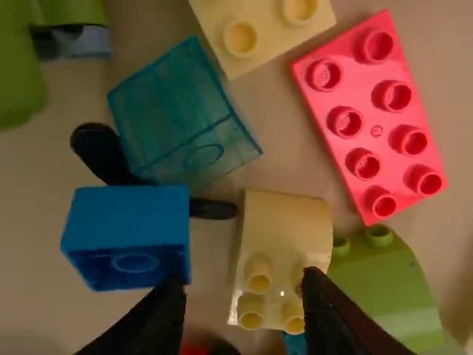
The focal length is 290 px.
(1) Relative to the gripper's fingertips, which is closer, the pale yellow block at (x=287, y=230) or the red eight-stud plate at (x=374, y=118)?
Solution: the pale yellow block
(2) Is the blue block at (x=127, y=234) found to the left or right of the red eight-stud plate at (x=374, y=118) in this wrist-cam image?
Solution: left
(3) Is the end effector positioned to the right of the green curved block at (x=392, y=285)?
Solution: no
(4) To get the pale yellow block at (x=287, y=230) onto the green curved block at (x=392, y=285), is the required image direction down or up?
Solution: down
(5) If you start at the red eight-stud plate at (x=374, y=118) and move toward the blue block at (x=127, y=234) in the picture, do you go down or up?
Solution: down
